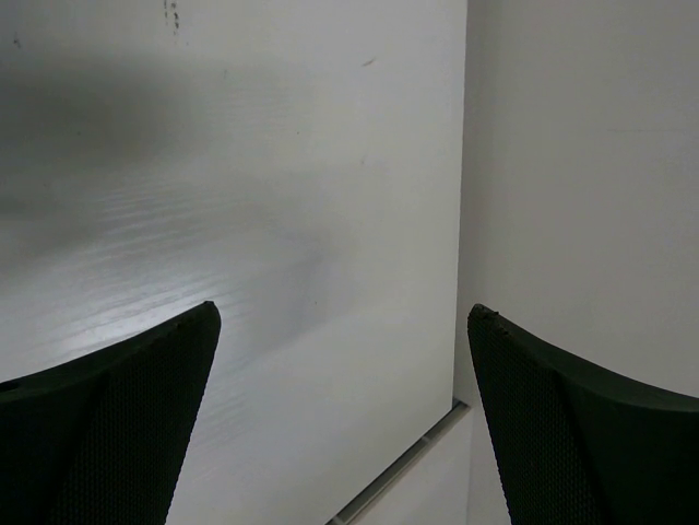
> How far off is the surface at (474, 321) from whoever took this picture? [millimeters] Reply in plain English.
Estimated at 142 mm.
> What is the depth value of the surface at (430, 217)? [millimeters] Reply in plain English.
It's roughly 338 mm from the lens.
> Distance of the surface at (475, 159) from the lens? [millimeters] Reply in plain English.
The camera is 361 mm from the surface at (475, 159).
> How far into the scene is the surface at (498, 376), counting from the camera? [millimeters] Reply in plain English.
The depth is 117 mm.
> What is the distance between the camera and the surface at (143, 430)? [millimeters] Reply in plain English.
I'd say 98 mm.
